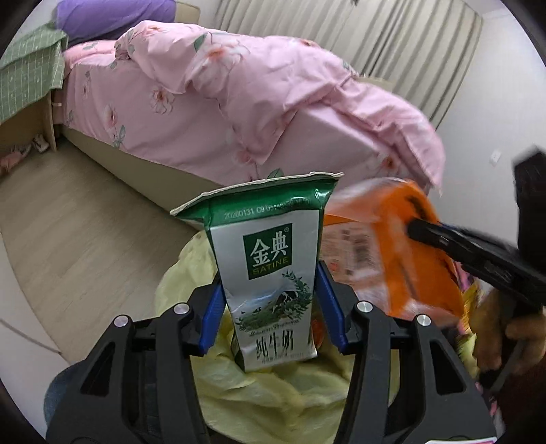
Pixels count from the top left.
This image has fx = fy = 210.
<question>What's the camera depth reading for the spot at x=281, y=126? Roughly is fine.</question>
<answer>approx. 41 cm</answer>
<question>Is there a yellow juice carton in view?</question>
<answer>no</answer>
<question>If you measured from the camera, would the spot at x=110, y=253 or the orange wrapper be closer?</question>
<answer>the orange wrapper</answer>
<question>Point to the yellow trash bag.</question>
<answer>x=273, y=393</answer>
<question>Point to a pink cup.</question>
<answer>I'd need a view that shows the pink cup, and this one doesn't.</answer>
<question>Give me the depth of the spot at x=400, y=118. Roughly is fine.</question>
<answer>approx. 35 cm</answer>
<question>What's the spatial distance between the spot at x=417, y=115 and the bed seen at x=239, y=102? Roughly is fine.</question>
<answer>approx. 39 cm</answer>
